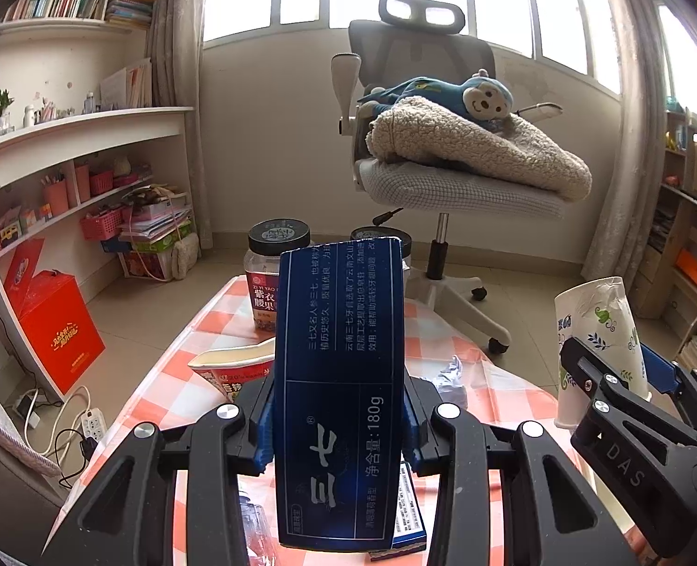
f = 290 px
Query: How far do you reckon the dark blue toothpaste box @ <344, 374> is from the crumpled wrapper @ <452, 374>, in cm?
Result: about 26.9 cm
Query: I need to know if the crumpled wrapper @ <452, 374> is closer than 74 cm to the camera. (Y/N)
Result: Y
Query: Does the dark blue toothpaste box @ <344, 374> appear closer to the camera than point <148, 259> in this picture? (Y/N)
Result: Y
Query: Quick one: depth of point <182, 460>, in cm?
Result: about 6.0 cm
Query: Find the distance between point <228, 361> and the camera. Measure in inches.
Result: about 11.2 in
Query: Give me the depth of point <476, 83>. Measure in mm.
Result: about 449 mm
